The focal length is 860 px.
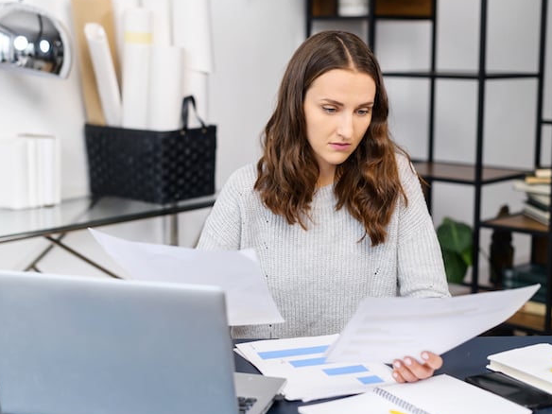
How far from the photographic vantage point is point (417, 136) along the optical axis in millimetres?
3851

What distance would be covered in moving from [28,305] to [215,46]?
2.07 metres

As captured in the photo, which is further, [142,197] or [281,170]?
[142,197]

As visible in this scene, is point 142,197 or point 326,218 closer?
point 326,218

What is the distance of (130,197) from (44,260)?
1.09ft

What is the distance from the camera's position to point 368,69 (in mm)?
1718

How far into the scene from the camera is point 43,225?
224 centimetres

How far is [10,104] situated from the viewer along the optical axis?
98.6 inches

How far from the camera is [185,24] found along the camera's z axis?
265cm

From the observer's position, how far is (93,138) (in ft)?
8.71

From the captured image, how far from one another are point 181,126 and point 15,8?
0.60 meters

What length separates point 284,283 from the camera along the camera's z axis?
1.85 m

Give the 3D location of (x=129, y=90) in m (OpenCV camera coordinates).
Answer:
(-0.44, -0.35, 2.55)

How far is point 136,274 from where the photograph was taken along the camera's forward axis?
138cm

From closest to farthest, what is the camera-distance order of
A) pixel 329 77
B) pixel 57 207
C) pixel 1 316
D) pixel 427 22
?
1. pixel 1 316
2. pixel 329 77
3. pixel 57 207
4. pixel 427 22

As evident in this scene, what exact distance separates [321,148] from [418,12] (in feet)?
6.36

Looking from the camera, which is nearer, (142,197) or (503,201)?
(142,197)

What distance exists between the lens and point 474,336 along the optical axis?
1.31 metres

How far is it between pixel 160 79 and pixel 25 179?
1.55ft

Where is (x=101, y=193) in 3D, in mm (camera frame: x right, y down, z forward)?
(-547, -43, 2705)

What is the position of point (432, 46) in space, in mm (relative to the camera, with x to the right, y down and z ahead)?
(647, -663, 3561)

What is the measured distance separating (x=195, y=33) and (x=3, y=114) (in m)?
0.62

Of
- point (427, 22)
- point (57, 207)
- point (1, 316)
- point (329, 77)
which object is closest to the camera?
point (1, 316)
